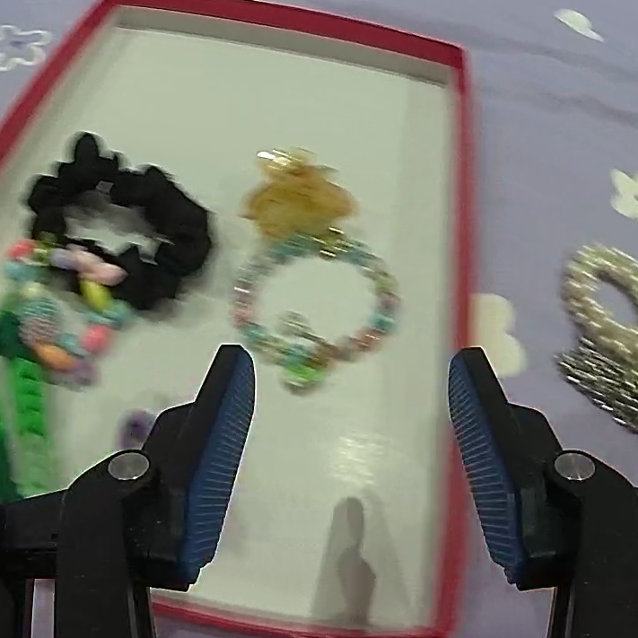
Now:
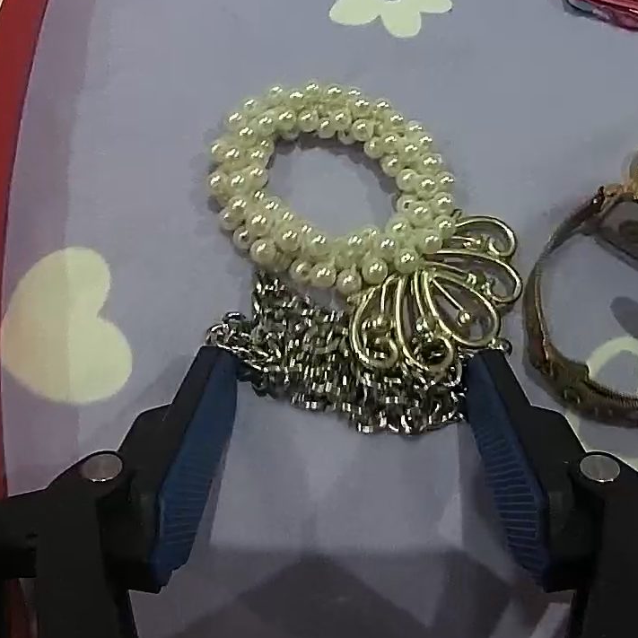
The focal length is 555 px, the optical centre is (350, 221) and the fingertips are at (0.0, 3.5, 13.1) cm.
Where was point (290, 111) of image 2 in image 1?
[607, 260]
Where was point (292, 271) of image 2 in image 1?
[601, 338]
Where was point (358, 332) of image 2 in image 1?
[629, 376]
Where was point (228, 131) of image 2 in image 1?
[576, 260]
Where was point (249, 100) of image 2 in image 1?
[584, 246]
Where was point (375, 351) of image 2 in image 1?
[636, 387]
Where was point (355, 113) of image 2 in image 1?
[633, 271]
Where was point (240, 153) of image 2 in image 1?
[584, 274]
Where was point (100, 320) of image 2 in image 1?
[506, 334]
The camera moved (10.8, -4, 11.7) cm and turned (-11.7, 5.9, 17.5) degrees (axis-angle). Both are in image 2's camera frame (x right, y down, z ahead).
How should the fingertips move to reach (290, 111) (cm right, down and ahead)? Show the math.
Same point in image 1: (607, 260)
Lens distortion: too large to triangulate
Depth by eye ~ 14.5 cm
Right of the camera = (x - centre x) * depth / focal length = (290 - 350) * 14.5 / 555 = -1.6 cm
Down from the camera = (y - centre y) * depth / focal length = (111 - 221) * 14.5 / 555 = -2.9 cm
From the fingertips = (right, down, depth) - fingertips = (-1.6, -2.9, 14.5) - (0.0, 3.5, 13.1) = (-1.6, -6.4, 1.4) cm
Is that point where the fingertips would close? no
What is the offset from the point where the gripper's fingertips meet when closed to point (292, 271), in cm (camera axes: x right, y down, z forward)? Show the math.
Same point in image 1: (601, 338)
Lens distortion: too large to triangulate
Depth by eye ~ 12.9 cm
Right of the camera = (x - centre x) * depth / focal length = (292 - 350) * 12.9 / 555 = -1.3 cm
Down from the camera = (y - centre y) * depth / focal length = (271 - 221) * 12.9 / 555 = 1.2 cm
From the fingertips = (right, down, depth) - fingertips = (-1.3, 1.2, 12.9) - (0.0, 3.5, 13.1) = (-1.3, -2.3, -0.2) cm
Is that point where the fingertips would close? no
